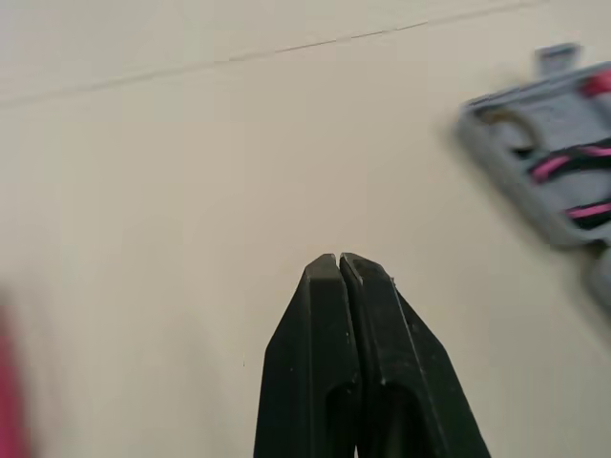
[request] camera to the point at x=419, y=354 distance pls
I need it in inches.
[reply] Looks like 2.4in.
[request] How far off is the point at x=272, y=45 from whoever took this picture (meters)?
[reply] Around 0.311m.
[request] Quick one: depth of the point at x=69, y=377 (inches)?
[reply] 6.9in or so.
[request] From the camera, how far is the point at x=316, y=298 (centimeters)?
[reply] It's 7.2cm away.
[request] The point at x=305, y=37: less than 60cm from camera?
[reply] yes
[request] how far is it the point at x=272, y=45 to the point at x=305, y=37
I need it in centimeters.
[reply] I'd say 3.0cm.
